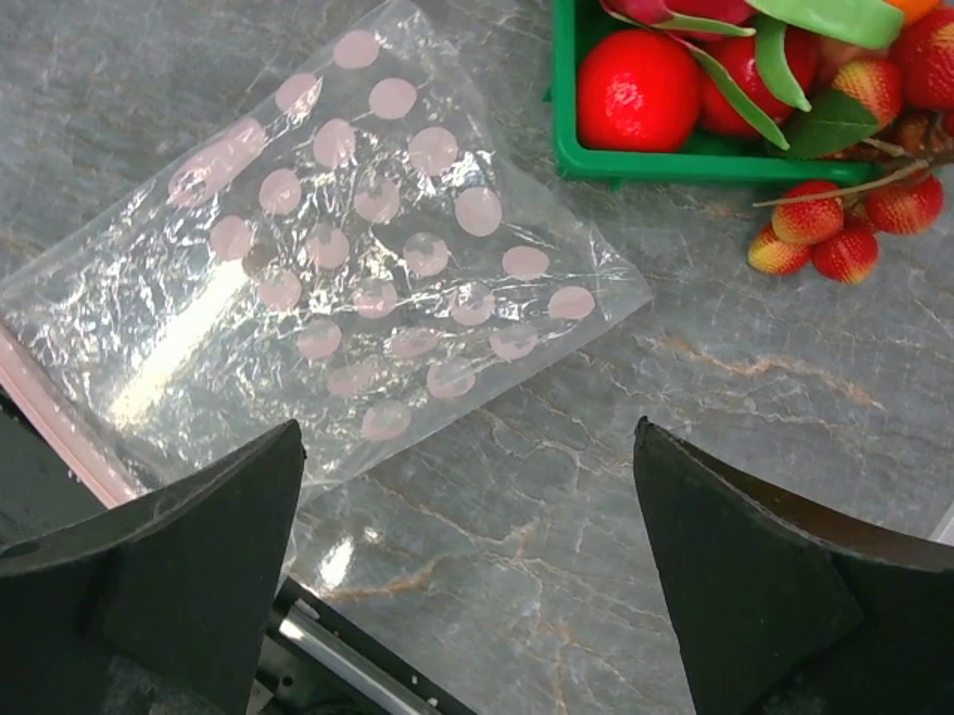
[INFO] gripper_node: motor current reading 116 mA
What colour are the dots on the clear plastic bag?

The dots on the bag are pale pink.

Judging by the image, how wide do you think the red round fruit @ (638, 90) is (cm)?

roughly 7.0 cm

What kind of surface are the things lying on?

A grey, marble-patterned surface with brownish veins.

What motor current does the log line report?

116 mA

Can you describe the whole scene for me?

A clear plastic bag with a dotted pattern lies on a veined, stone-look surface, near a container filled with fruit and leaves. A small cluster of fruit hangs over the container's edge. Two dark gripper fingers reach in from the bottom of the view.

